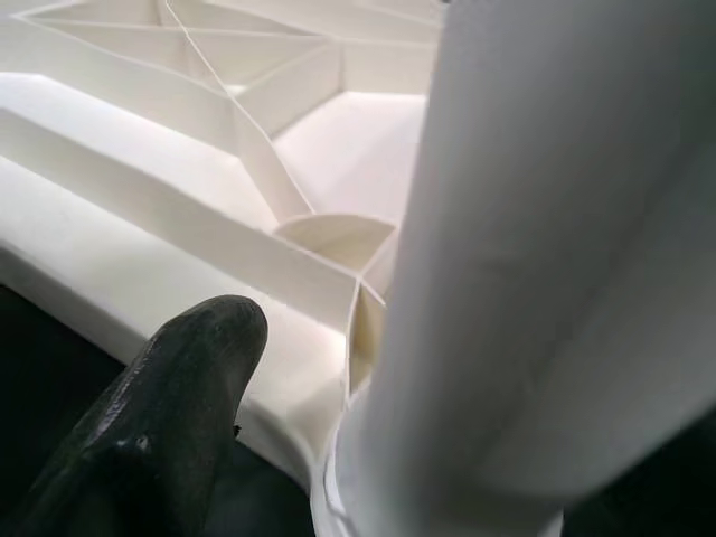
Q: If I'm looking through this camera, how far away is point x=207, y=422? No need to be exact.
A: ~7 cm.
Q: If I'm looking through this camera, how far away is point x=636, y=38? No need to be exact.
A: ~6 cm.
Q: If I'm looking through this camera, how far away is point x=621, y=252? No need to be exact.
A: ~6 cm.
